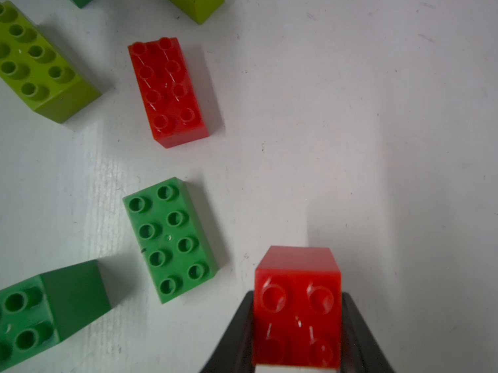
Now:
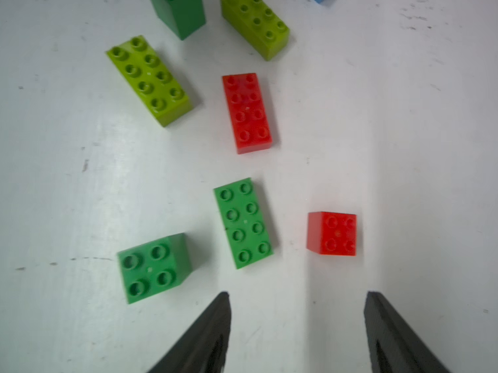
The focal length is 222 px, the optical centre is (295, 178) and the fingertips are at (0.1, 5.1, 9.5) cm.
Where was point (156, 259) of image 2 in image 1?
[15, 312]
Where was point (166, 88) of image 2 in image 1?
[45, 68]
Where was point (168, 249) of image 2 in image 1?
[38, 294]
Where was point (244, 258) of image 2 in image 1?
[169, 288]
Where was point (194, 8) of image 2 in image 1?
out of view
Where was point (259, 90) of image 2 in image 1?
[181, 59]
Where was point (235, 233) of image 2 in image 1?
[154, 255]
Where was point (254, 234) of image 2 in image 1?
[182, 254]
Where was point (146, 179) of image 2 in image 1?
[38, 195]
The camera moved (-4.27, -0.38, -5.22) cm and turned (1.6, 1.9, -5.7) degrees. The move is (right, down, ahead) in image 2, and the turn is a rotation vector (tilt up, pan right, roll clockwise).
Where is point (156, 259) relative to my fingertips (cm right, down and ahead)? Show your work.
Same point in image 1: (15, 312)
Lens distortion: small
Corrected for the turn = (15, 312) rotated by (-1.6, -1.9, 5.7) degrees = (-23, 296)
Parallax in x = -23 − 156 = -179 px
Pixels from centre = -23 − 295 = -318 px
Depth = (focal length × move right − pixels from centre × move ahead) ÷ parallax = (222 × (-4.27) − (-318) × (-5.22)) ÷ (-179) = (-947.94 − 1659.96) ÷ (-179) = -2607.9 ÷ (-179) = 14.6 cm
Right of the camera ≈ -9.2 cm
Down from the camera ≈ 5.0 cm
From the fingertips = (right, down, depth) − fingertips = (-9.2, 5.0, 14.6) − (0.1, 5.1, 9.5) = (-9.3, -0.1, 5.1) cm
If I closed now, would that point be between the fingertips? no
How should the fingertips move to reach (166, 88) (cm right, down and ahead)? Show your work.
Same point in image 1: (45, 68)
Lens distortion: small
Corrected for the turn = (45, 68) rotated by (-1.6, -1.9, 5.7) degrees = (44, 47)
Parallax in x = 44 − 166 = -122 px
Pixels from centre = 44 − 295 = -251 px
Depth = (focal length × move right − pixels from centre × move ahead) ÷ parallax = (222 × (-4.27) − (-251) × (-5.22)) ÷ (-122) = (-947.94 − 1310.22) ÷ (-122) = -2258.16 ÷ (-122) = 18.5 cm
Right of the camera ≈ -10.8 cm
Down from the camera ≈ -7.1 cm
From the fingertips = (right, down, depth) − fingertips = (-10.8, -7.1, 18.5) − (0.1, 5.1, 9.5) = (-10.9, -12.2, 9.0) cm
If I closed now, would that point be between the fingertips? no
